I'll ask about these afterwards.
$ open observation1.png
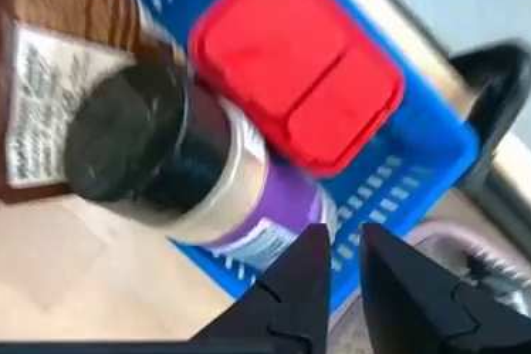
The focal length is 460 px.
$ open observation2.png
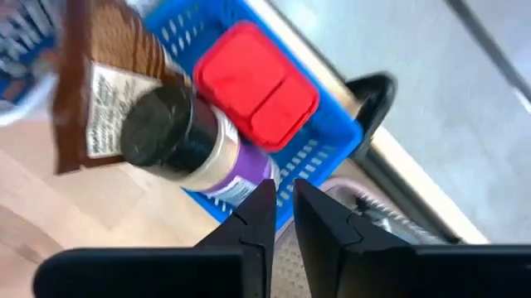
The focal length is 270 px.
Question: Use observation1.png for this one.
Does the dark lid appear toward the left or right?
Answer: left

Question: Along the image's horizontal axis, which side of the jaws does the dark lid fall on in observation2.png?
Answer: left

